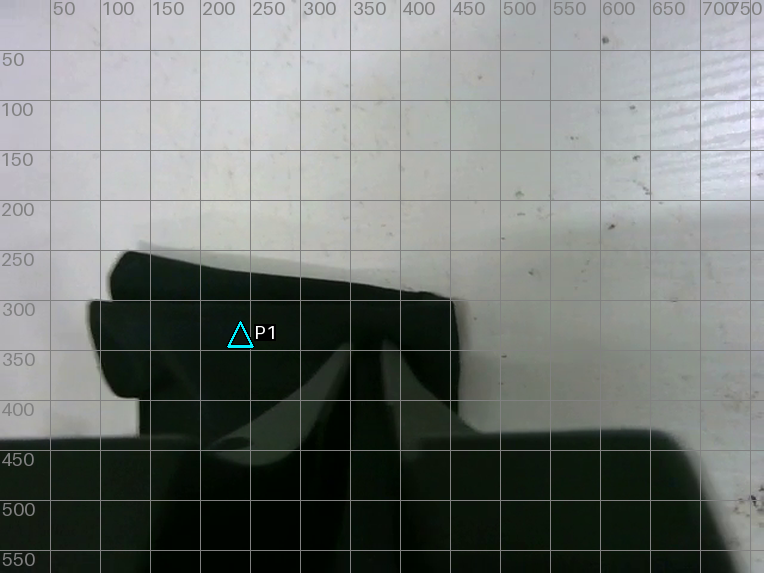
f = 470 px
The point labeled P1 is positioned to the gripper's left.
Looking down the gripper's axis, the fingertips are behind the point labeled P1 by three centimetres.
